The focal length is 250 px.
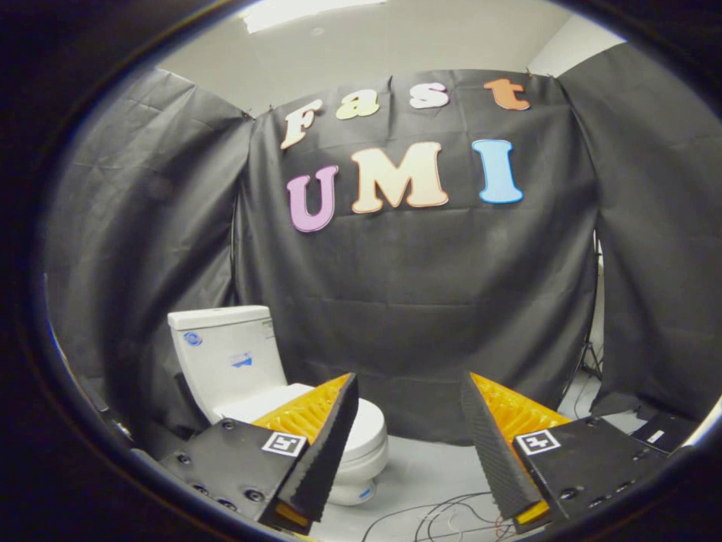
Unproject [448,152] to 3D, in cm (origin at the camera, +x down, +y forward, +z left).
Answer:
(-48.6, 74.8, -28.3)

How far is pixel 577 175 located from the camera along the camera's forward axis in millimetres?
537

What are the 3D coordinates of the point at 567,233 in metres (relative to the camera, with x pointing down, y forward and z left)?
(-0.151, 0.584, -0.646)

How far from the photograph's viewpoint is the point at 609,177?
442 millimetres

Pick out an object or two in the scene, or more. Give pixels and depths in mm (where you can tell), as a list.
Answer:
- dark flat box (657, 434)
- white toilet (243, 370): 600 mm
- pale floor (426, 468)

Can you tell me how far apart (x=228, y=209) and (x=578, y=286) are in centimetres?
151.6

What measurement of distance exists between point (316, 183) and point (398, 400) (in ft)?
3.55

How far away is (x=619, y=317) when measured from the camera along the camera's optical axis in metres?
0.47

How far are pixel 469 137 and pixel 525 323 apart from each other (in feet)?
2.54

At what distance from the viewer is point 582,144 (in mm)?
505

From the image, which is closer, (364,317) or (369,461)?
(369,461)

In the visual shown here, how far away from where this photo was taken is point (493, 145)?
0.67 meters

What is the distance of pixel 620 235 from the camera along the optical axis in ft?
1.47

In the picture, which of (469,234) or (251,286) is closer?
(469,234)

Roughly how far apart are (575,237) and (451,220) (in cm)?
42.9

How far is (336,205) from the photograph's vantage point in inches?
37.41

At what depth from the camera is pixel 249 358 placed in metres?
0.63

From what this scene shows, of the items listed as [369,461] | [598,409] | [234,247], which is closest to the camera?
[369,461]
